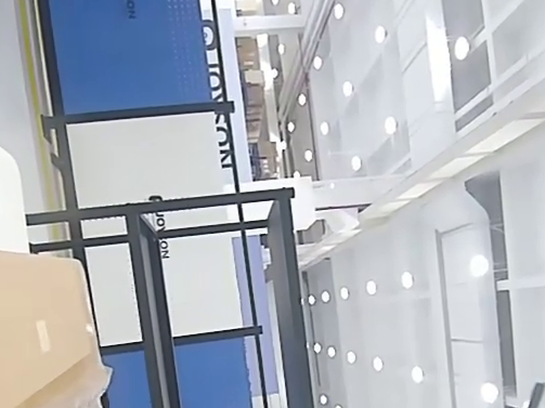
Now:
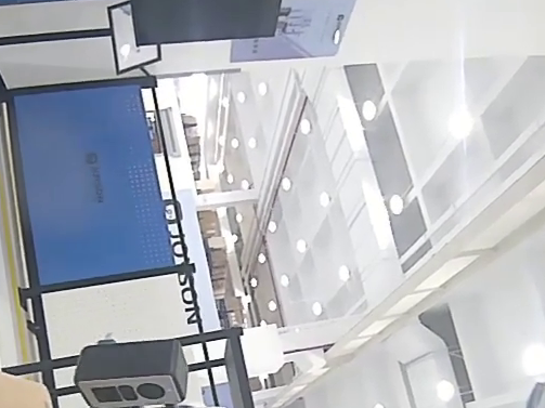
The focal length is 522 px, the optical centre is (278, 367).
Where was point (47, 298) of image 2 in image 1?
[72, 129]
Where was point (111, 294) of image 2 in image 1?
[142, 131]
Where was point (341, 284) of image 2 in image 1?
[386, 137]
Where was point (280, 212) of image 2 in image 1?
[327, 46]
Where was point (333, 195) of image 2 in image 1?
[390, 29]
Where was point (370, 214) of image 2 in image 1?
[429, 57]
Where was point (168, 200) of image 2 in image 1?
[207, 21]
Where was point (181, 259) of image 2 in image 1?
[218, 94]
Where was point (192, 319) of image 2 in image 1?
[225, 164]
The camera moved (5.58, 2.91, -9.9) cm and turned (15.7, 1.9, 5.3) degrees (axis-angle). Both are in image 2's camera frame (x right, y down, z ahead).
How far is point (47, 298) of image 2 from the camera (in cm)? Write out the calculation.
Match in image 1: (72, 129)
Lens distortion: small
Without the rotation = (72, 129) rotated by (-15.7, -1.9, -5.3) degrees = (55, 303)
Disparity in x = 55 - 47 = 8 px, too small to triangulate
Depth ~ 328.2 cm
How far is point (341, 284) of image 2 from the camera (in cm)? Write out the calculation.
Match in image 1: (386, 137)
Lens distortion: small
Without the rotation = (386, 137) rotated by (-15.7, -1.9, -5.3) degrees = (347, 286)
Disparity in x = 347 - 341 = 6 px, too small to triangulate
Depth ~ 598.8 cm
